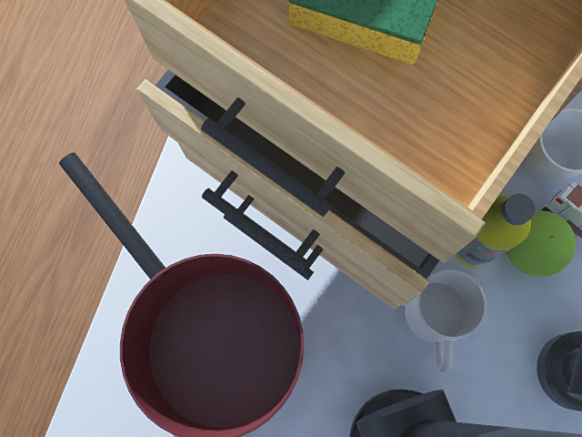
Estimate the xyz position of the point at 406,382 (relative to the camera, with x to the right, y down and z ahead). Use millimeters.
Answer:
(141, 201, 799)

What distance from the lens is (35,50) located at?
5.829 ft

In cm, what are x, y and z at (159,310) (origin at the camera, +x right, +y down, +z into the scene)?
(-16.5, 11.6, 81.7)

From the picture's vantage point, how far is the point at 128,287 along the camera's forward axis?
2.741 feet

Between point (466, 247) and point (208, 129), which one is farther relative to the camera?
point (466, 247)

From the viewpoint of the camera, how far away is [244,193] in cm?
69.7

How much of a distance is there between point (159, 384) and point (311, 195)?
0.446 m

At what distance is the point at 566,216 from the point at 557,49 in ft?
1.066

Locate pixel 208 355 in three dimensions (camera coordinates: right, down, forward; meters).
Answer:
(-0.102, 0.170, 0.809)

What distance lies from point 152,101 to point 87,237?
118.0 cm

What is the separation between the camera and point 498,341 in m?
0.808

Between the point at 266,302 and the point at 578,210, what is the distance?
0.391m

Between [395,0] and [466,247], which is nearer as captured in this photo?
[395,0]

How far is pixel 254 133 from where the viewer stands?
0.639 meters

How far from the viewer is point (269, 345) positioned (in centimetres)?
81.0

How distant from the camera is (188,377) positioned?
0.803m

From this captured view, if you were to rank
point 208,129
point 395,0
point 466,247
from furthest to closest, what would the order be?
point 466,247 → point 395,0 → point 208,129

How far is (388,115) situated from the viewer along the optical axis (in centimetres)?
52.5

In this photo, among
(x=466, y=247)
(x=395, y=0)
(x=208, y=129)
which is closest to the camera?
(x=208, y=129)

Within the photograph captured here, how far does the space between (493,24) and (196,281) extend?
474 millimetres

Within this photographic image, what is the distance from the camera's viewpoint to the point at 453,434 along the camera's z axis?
0.488 meters

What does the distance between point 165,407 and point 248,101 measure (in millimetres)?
443
